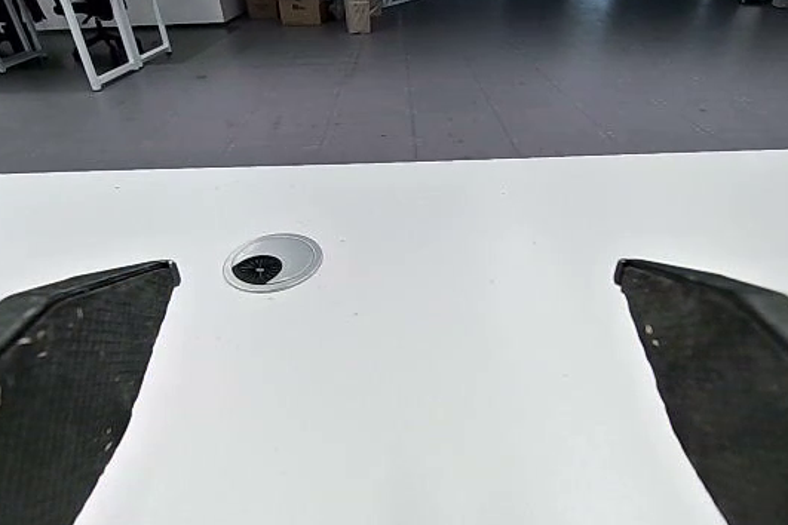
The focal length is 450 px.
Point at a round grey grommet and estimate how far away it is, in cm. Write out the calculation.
Position in the image: (272, 263)
Edges: (223, 269), (321, 257)
Size in pixels = √((321 − 223)² + (269 − 257)²) = 99 px
Actual size ≈ 6.0 cm
Distance from the camera = focal length × actual size / size in pixels = 450 × 6.0 / 99 = 27.3 cm
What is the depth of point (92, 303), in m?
0.074
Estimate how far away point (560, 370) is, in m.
0.209
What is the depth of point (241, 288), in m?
0.262
